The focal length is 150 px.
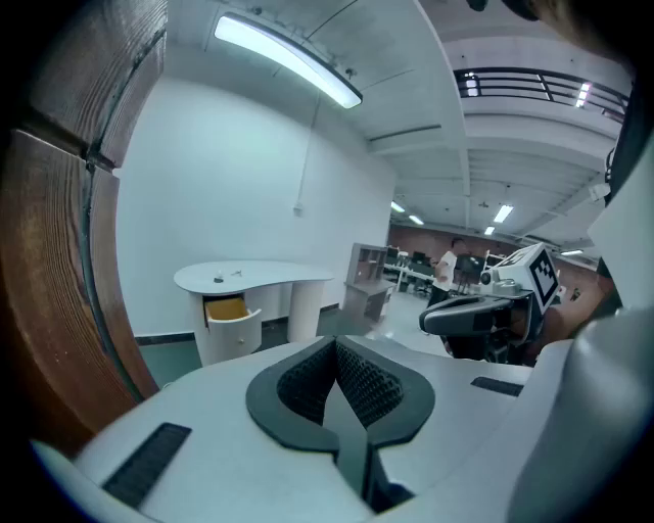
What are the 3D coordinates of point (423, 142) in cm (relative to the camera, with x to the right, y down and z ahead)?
(111.6, -141.8, 139.3)

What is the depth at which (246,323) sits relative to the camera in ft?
2.040

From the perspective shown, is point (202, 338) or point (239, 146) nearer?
point (202, 338)

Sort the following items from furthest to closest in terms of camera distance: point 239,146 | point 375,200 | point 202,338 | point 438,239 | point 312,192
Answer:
point 438,239
point 375,200
point 312,192
point 239,146
point 202,338

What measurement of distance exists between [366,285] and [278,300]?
4.483 ft

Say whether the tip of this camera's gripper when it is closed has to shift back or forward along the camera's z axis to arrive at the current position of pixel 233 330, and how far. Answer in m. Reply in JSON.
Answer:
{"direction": "forward", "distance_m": 0.464}

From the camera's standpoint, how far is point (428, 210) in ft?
14.385

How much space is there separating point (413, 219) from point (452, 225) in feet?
4.902

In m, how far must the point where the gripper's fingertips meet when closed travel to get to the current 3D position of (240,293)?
0.972

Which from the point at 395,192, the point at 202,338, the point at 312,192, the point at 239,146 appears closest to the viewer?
the point at 202,338

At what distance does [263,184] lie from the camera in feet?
4.012

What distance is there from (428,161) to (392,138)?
0.845 metres

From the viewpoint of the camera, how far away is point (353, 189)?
194.3cm

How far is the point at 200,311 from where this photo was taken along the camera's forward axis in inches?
28.01

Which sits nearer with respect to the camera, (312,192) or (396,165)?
(312,192)

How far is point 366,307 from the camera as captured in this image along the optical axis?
228.2 cm

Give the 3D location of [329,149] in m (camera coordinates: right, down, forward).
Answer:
(0.002, -1.288, 1.545)

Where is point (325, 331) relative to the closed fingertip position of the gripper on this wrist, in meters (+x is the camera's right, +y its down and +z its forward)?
(-0.056, 0.819, 1.721)

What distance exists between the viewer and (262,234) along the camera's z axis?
53.02 inches

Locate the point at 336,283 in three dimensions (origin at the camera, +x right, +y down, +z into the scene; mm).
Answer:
(106, 314, 2208)

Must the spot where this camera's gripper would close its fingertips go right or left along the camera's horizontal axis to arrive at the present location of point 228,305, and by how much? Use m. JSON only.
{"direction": "left", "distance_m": 0.618}

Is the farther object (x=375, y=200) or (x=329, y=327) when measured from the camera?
(x=375, y=200)

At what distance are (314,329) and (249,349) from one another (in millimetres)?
838

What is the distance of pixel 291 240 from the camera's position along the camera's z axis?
1.563m

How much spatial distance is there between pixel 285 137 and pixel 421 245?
5.187 m

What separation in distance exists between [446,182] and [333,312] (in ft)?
10.647

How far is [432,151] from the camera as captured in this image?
68.26 inches
